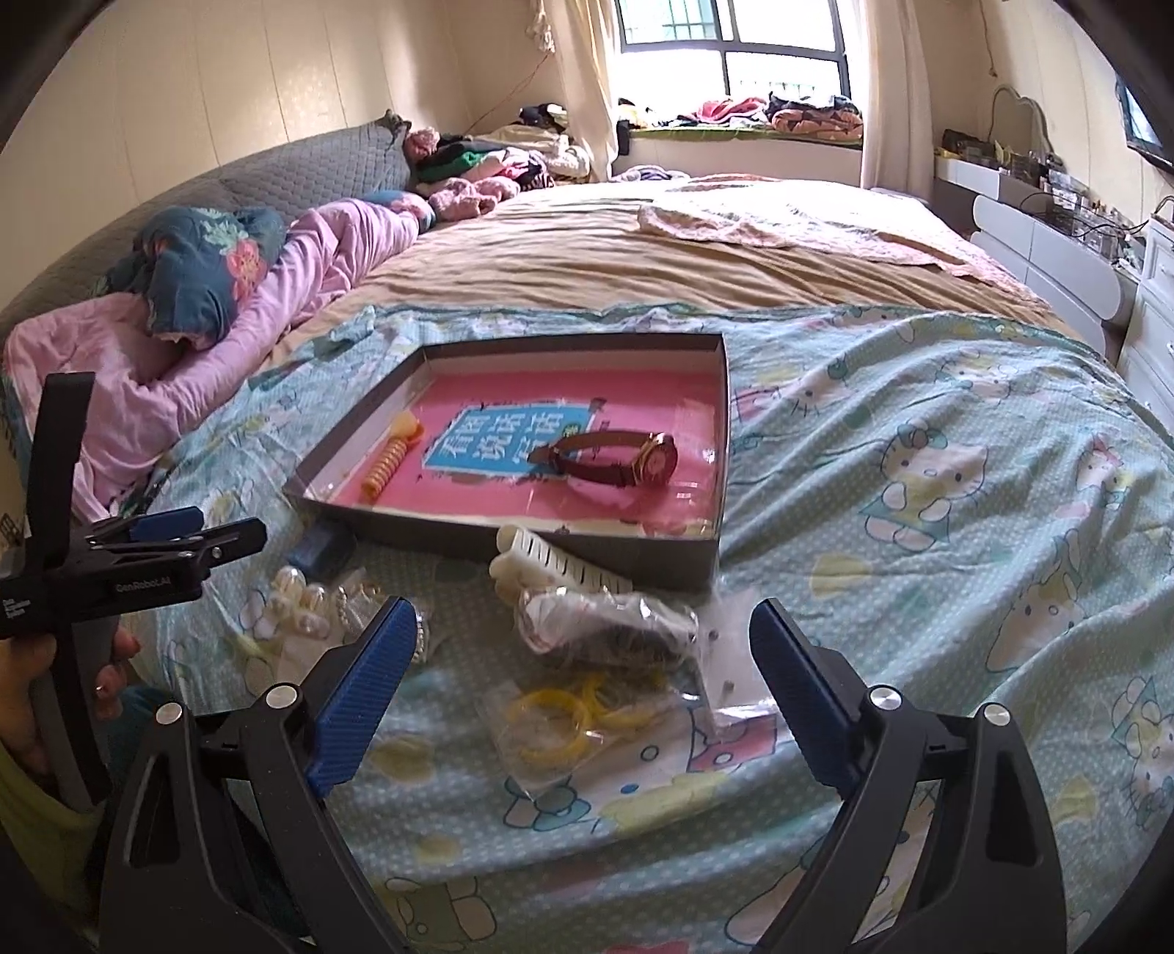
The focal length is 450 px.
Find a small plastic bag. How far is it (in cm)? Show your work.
Position in the image: (633, 630)
Endpoints: (515, 622), (698, 635)
Size in pixels = sqrt((698 - 515)^2 + (635 - 622)^2) = 183 px
Physical size ≈ 7.7 cm
Depth = focal length * physical size / size in pixels = 450 * 7.7 / 183 = 18.9 cm
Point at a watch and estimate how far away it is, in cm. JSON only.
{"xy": [654, 461], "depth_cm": 26.8}
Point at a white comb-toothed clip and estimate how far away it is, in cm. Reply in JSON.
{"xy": [527, 561], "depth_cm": 19.6}
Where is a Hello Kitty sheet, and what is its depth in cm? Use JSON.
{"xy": [952, 494], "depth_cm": 22.1}
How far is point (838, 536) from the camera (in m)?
0.226
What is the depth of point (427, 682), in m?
0.201
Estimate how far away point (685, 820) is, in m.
0.130
